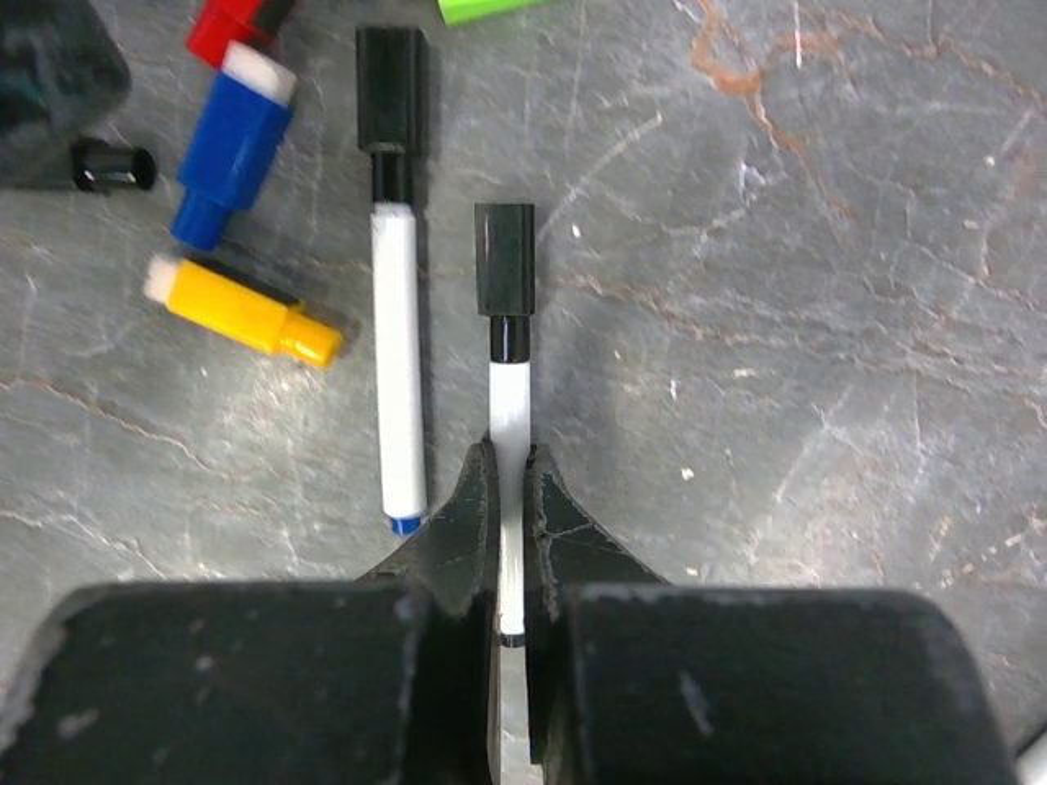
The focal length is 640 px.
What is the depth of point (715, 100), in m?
0.134
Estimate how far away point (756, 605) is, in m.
0.034
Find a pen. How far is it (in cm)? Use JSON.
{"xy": [390, 53], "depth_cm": 12.2}
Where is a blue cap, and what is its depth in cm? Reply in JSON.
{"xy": [398, 524], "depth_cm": 14.9}
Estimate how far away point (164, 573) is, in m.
0.160
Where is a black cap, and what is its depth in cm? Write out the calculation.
Pixel: (503, 224)
Endpoints: (504, 205), (504, 316)
Size in the image = 316 - 205 = 111 px
Real size: about 2.2 cm
Distance from the camera = focal length * real size / size in the image = 640 * 2.2 / 111 = 12.7 cm
